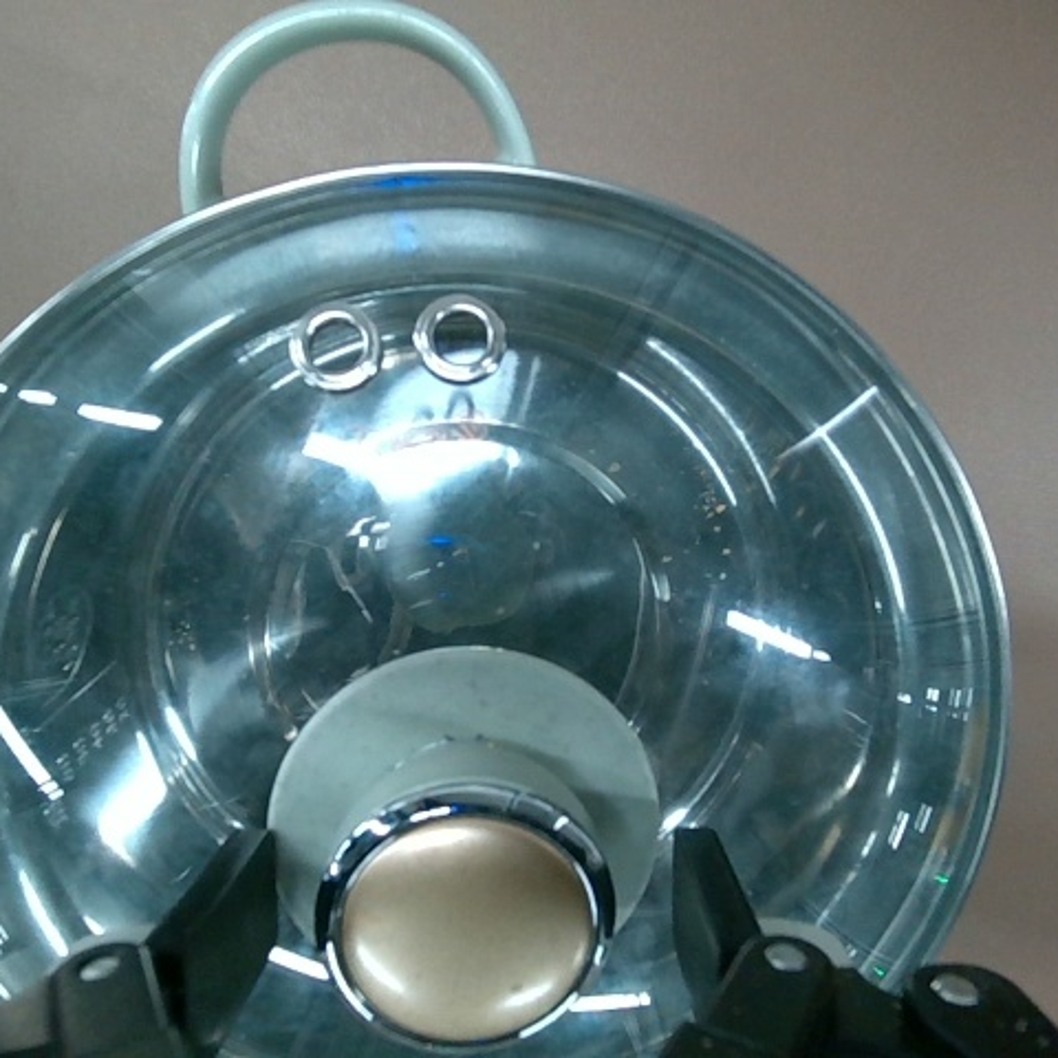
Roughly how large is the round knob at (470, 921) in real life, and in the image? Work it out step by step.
Physical size ≈ 3.8 cm
Edge pixels: (383, 1017), (547, 838)
Size in pixels = sqrt((547 - 383)^2 + (1017 - 838)^2) = 243 px
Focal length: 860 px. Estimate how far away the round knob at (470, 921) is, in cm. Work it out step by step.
Depth = focal length * physical size / size in pixels = 860 * 3.8 / 243 = 13.4 cm
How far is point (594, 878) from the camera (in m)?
0.13
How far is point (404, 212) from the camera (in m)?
0.16
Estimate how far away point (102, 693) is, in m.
0.20
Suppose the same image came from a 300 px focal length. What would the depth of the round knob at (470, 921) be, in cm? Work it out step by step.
Depth = focal length * physical size / size in pixels = 300 * 3.8 / 243 = 4.7 cm
